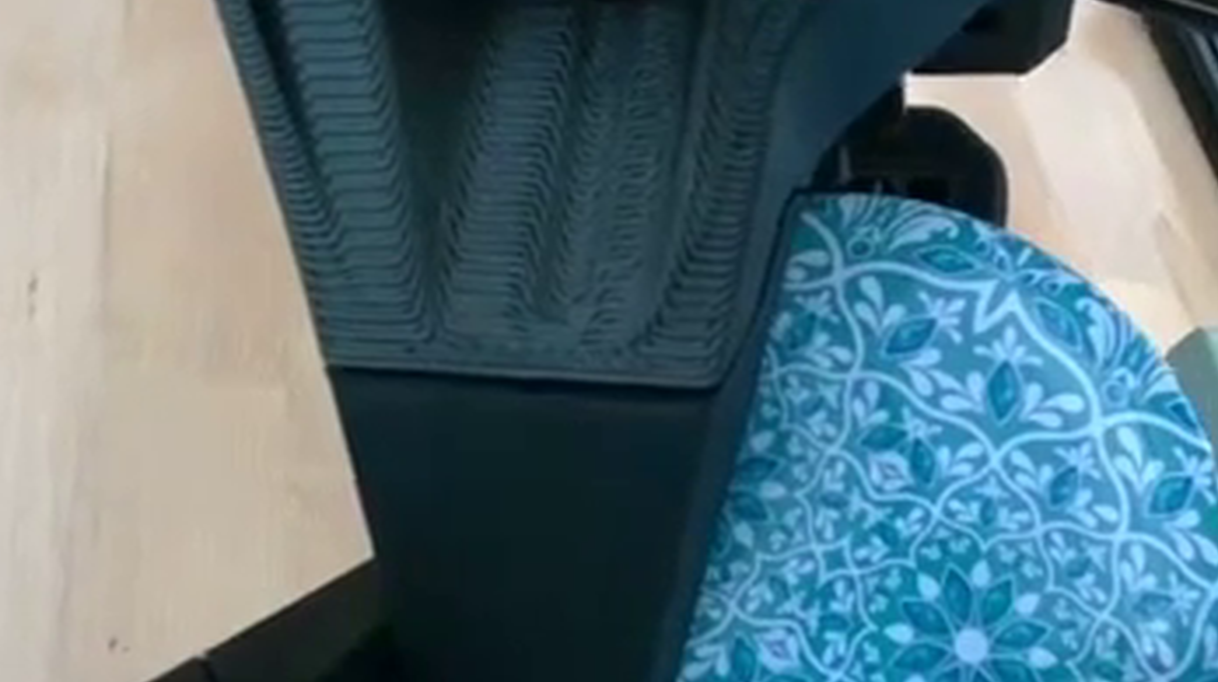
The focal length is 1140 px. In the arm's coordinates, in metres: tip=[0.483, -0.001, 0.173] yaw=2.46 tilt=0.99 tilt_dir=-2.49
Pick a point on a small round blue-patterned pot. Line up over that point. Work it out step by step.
Small round blue-patterned pot: pixel (964, 659)
Going straight down, the gripper lands at: (839, 567)
Gap right in the picture: about 0.000 m
Gap up in the picture: about -0.016 m
Picture right, in the arm's axes = (cos(yaw), sin(yaw)) = (cos(2.46), sin(2.46)) = (-0.777, 0.630)
Picture up, in the arm's axes = (-sin(yaw), cos(yaw)) = (-0.630, -0.777)
Move = gap right * picture right + gap up * picture up = 0.000 * (-0.777, 0.630) + (-0.016) * (-0.630, -0.777) = (0.010, 0.012) m
New position = tip + move = (0.483, -0.001) + (0.010, 0.012) = (0.493, 0.011) m
Length of the move = sqrt(0.010^2 + 0.012^2) = 0.016 m
Already lined up (within 0.02 m)? 0.016 < 0.02, so yes
